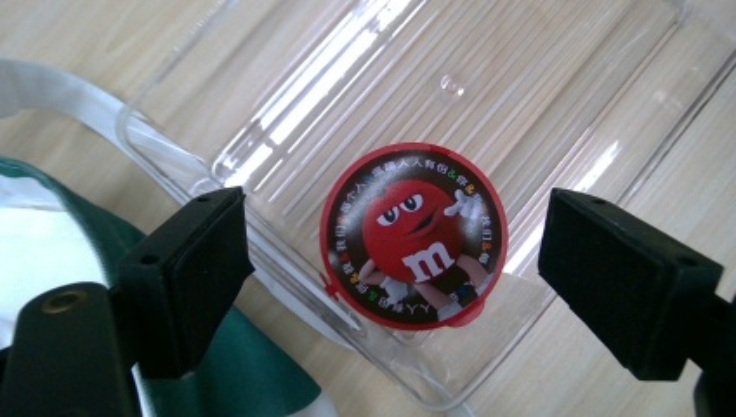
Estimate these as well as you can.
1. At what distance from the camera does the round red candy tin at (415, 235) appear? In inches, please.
5.0 inches.
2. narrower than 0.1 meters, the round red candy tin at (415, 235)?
Yes.
